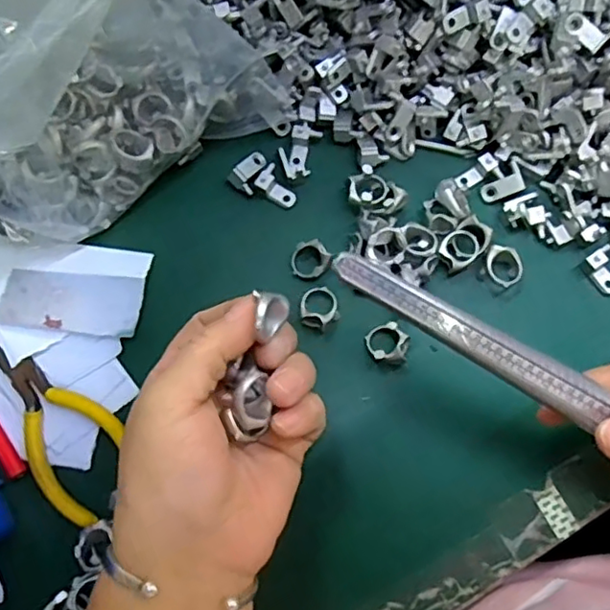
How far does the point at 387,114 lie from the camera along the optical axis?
341 millimetres

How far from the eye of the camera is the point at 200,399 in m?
0.223

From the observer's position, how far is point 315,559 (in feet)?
0.983

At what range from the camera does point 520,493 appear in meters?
0.305

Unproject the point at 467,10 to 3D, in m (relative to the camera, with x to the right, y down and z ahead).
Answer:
(0.084, -0.153, 0.315)

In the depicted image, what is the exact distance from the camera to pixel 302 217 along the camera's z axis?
0.342 m

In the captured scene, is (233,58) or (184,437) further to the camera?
(233,58)

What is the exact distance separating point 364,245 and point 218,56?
0.133 m

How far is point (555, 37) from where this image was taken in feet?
1.018

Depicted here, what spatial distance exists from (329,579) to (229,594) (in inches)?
3.61

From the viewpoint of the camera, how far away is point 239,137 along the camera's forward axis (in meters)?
0.349

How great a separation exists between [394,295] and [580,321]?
0.476 feet

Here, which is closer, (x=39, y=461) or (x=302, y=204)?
(x=39, y=461)

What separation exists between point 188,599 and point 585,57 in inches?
12.58

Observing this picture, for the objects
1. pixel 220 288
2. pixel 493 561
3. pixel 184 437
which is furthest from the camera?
pixel 220 288

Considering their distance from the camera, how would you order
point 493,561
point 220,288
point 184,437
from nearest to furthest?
point 184,437, point 493,561, point 220,288

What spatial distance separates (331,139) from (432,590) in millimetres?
245

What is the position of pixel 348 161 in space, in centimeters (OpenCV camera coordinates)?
(2.5, -8.3, 35.0)

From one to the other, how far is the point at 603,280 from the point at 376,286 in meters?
0.162

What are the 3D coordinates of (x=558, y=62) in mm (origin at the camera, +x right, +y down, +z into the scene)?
(131, -125, 312)

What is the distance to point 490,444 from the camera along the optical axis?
31.0 cm

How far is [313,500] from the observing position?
0.306 m

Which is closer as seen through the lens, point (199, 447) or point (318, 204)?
point (199, 447)
